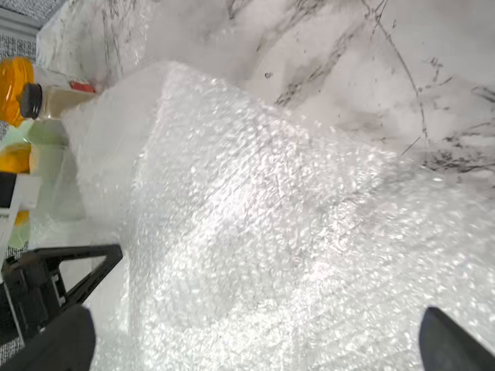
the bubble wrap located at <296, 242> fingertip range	0.170 metres
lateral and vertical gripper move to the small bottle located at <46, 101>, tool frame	left: 0.277 metres / down: 0.064 metres
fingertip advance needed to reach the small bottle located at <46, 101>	0.347 metres
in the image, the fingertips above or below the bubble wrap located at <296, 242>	below
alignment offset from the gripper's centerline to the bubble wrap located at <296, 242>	right: 0.029 metres / down: 0.095 metres
